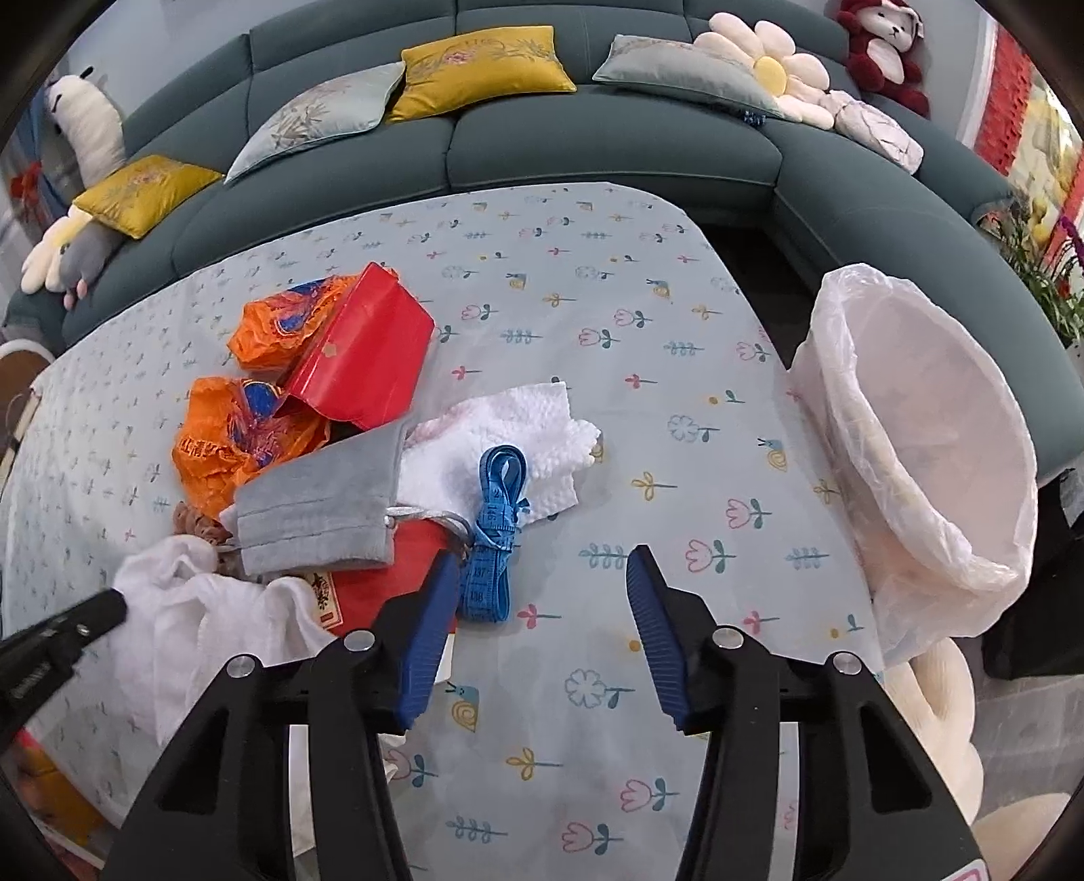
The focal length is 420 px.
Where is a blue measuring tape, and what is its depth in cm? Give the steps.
Position in the image: (495, 522)
Edge pixels: (482, 622), (510, 445)
Apparent size = sqrt((510 - 482)^2 + (622 - 445)^2) = 179 px
Physical size: about 7.3 cm
Distance = focal length * physical size / apparent size = 420 * 7.3 / 179 = 17.1 cm
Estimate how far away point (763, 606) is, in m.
0.16
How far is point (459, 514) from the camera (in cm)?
16.6
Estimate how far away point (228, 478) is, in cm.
19.2
